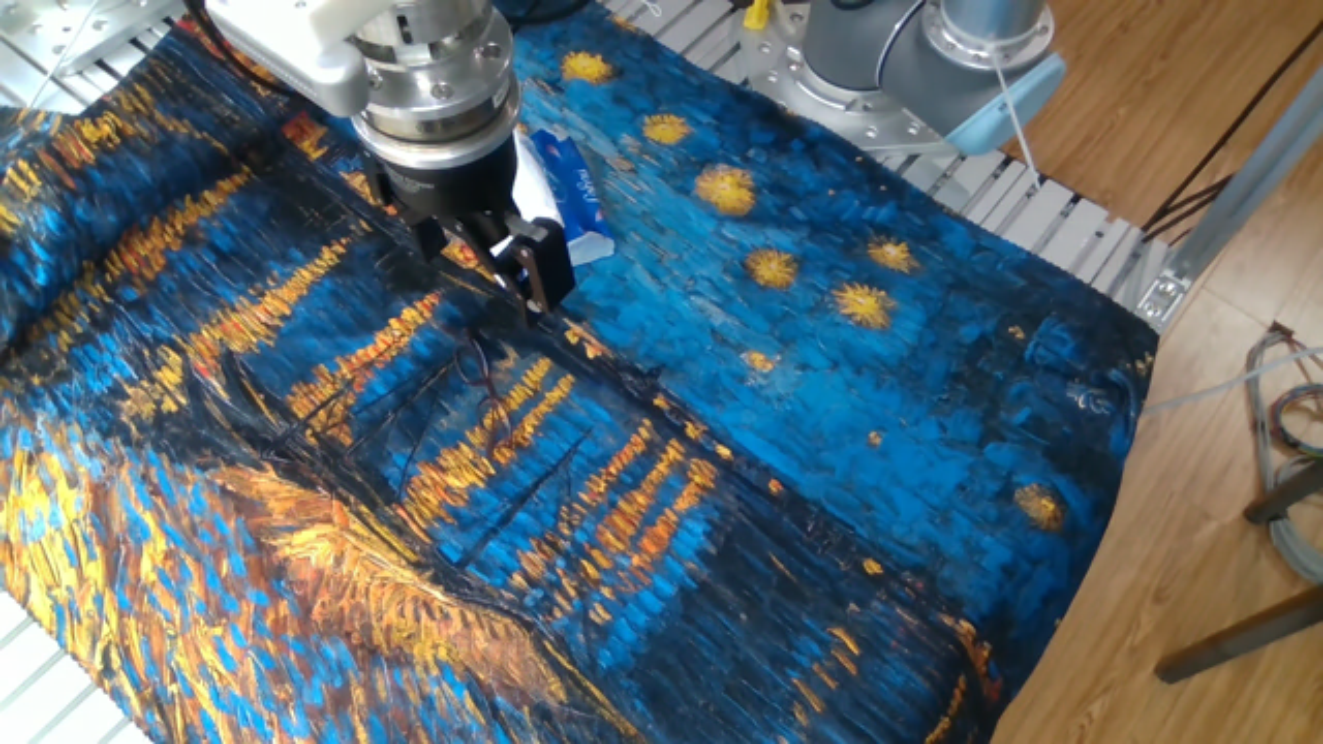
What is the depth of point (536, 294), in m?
0.57
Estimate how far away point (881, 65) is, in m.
0.92
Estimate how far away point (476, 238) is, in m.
0.56
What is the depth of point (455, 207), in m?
0.53
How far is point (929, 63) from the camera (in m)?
0.86
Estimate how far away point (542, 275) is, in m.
0.56
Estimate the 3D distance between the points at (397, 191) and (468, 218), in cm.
4.6
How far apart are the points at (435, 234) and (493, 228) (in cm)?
11.4
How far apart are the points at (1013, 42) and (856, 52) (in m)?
0.17
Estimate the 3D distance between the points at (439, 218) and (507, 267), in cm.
5.5
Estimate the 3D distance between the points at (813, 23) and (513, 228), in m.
0.56
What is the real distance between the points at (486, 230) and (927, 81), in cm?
51.0
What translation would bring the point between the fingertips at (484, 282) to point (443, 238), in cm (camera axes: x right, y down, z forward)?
-3.0, -3.1, 1.0
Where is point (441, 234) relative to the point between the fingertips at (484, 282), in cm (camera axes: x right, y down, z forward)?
-3.1, -3.3, 0.5
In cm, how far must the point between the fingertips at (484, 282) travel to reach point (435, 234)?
4.6
